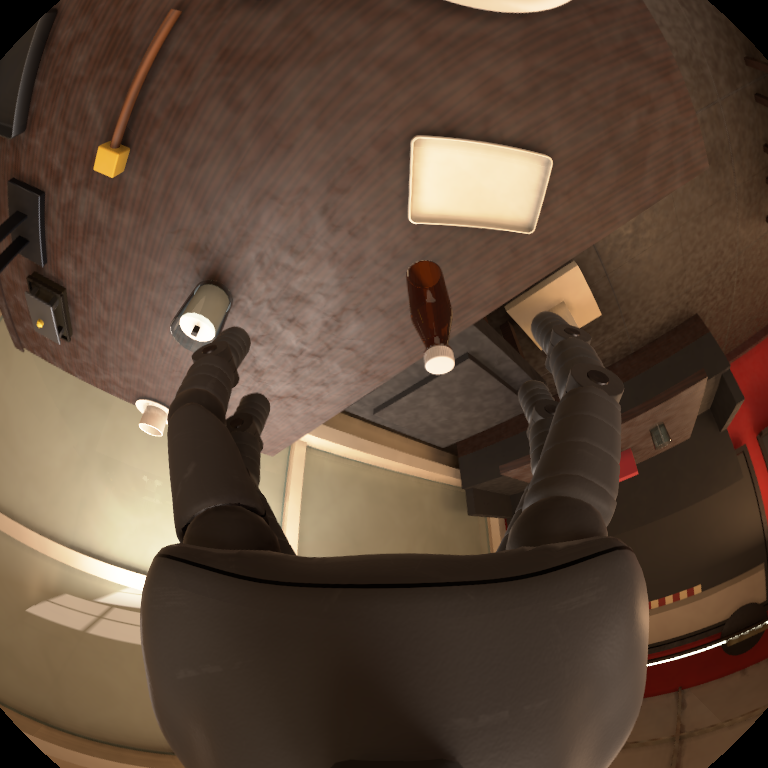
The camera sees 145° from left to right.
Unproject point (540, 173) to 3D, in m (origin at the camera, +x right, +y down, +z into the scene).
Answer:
(0.202, -0.272, 0.288)

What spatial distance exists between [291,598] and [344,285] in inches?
18.43

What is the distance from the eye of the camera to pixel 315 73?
0.197 meters

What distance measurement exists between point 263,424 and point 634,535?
335.7 cm

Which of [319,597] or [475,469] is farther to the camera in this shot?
[475,469]

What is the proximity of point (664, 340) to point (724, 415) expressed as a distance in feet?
2.697

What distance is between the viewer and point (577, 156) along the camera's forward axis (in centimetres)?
25.8

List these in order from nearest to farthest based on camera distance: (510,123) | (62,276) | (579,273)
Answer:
(510,123), (62,276), (579,273)

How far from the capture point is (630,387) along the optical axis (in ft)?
5.402

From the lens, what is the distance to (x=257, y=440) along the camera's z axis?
12.3 centimetres

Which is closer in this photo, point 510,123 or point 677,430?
point 510,123

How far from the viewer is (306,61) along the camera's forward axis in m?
0.183

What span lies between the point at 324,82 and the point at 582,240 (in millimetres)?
420

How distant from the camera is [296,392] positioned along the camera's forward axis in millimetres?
706

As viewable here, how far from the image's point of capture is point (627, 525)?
5.940 ft

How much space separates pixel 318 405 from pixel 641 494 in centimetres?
276.8

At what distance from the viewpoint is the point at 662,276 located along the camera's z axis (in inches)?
44.73

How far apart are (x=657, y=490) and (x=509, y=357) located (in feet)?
7.328

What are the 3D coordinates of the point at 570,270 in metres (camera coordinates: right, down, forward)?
(0.880, -0.535, 1.171)

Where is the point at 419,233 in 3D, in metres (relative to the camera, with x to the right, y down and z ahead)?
(0.049, -0.208, 0.382)

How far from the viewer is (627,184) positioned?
0.884 ft

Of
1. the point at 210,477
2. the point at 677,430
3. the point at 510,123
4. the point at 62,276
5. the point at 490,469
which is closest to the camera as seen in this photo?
the point at 210,477

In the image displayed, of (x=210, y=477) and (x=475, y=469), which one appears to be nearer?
(x=210, y=477)
